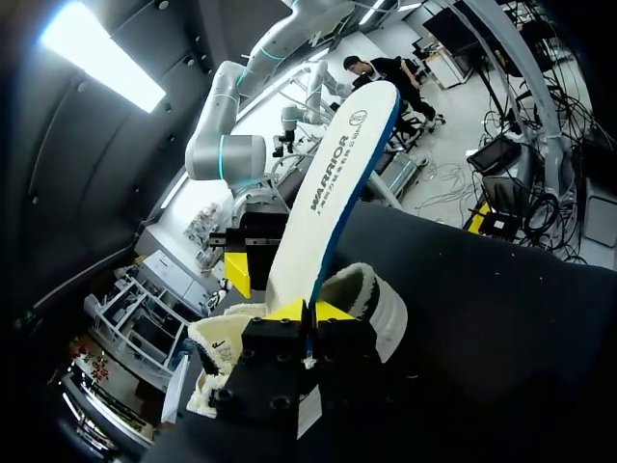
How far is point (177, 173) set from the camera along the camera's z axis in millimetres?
3975

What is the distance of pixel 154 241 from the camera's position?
3712mm

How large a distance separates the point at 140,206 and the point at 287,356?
517.1 cm

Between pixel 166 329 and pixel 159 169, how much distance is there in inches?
129.45

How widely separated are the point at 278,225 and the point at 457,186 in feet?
4.684

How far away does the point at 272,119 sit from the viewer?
4.120 meters

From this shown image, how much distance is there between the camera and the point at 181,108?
2894mm

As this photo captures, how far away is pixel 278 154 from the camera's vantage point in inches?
77.80

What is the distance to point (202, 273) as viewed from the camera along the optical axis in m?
4.038

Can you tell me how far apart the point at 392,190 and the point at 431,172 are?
41.5cm

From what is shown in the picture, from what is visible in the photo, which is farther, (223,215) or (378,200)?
(223,215)

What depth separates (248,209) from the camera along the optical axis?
0.274 meters

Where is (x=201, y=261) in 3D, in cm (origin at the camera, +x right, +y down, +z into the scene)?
(-254.6, 82.0, 421.9)

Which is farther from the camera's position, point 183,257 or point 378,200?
point 183,257

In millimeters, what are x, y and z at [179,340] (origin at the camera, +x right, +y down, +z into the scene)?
(-2112, 1851, 2411)

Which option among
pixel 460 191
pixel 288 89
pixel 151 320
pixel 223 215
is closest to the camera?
pixel 460 191

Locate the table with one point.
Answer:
(501, 319)

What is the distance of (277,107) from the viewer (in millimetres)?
4072
